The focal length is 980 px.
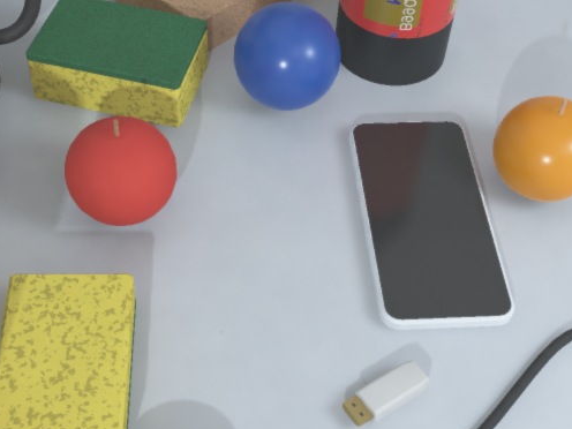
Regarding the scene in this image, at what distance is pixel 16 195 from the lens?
56.8 centimetres

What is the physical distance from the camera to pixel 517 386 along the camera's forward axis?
49.6 cm

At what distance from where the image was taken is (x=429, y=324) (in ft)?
1.701

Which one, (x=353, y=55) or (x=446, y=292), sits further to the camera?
(x=353, y=55)

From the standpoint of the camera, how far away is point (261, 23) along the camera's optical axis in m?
0.584

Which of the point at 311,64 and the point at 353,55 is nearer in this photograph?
the point at 311,64

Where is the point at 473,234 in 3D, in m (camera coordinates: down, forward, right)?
(0.011, 0.556, 0.106)

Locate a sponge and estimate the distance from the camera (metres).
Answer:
[62,373], 0.465 metres

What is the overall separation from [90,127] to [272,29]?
125 mm

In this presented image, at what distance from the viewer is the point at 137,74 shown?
0.584 meters

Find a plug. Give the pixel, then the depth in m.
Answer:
(386,393), 0.484 m

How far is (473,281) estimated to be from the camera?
1.754 feet

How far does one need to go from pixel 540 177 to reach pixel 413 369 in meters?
0.139

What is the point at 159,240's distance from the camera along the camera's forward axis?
0.552 metres

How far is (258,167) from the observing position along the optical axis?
23.33 inches

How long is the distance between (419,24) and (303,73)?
85 mm

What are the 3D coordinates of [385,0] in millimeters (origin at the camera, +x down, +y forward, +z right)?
(-130, 597, 61)

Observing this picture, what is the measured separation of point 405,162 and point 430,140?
0.026m

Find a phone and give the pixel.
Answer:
[428, 227]
